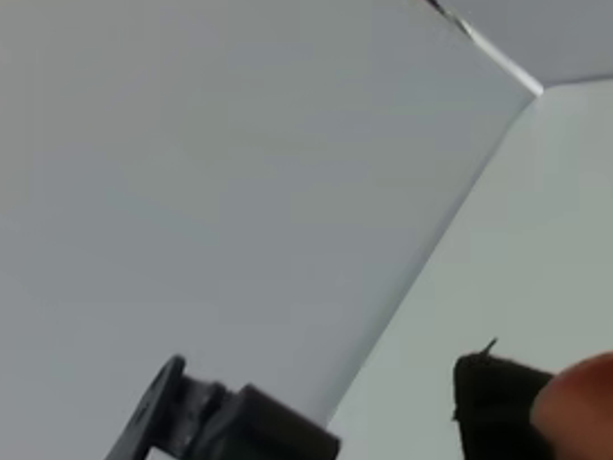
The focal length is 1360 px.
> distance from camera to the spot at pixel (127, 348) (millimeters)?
It's about 782 mm away.
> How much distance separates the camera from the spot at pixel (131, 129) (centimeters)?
Depth: 77.4 cm.
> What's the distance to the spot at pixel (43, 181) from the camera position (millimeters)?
758 mm.
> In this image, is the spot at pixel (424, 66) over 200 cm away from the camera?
no
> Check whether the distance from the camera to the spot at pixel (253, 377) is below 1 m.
yes
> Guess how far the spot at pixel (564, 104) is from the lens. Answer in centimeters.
Depth: 79.8 cm.
